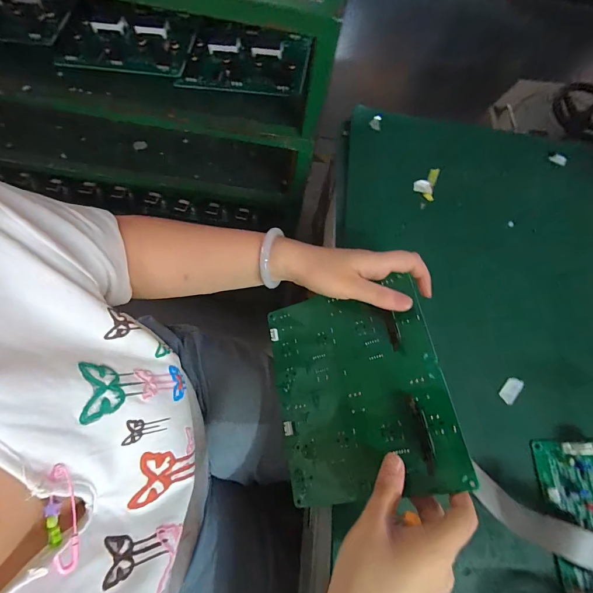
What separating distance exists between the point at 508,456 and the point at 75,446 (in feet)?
1.263

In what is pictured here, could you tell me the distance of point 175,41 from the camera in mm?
431

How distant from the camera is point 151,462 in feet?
0.829

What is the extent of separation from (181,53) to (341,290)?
380 millimetres

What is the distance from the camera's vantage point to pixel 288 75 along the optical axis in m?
0.424

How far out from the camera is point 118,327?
0.801 feet

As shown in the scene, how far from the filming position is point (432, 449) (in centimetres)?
28.6

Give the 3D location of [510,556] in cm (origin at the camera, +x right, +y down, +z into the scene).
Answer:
(20.0, 24.3, 30.9)

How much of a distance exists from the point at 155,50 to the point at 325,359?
0.449 meters

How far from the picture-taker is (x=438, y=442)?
0.285m

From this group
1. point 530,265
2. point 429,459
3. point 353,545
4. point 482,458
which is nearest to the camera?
point 353,545

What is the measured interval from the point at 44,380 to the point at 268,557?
1.819 ft

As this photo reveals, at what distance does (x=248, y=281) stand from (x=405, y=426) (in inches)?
8.29

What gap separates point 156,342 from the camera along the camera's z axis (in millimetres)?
277

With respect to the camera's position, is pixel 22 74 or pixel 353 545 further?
pixel 22 74

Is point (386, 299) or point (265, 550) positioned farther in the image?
point (265, 550)

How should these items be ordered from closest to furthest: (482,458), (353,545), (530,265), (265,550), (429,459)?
(353,545) → (429,459) → (482,458) → (530,265) → (265,550)

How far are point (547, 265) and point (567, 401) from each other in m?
0.160

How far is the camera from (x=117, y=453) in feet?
0.757

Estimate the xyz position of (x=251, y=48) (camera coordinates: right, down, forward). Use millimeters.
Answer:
(-59, -329, 439)

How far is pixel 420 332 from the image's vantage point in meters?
0.317

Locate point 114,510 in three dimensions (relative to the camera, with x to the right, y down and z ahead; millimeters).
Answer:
(-130, 153, 237)

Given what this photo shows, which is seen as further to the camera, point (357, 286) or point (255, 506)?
point (255, 506)
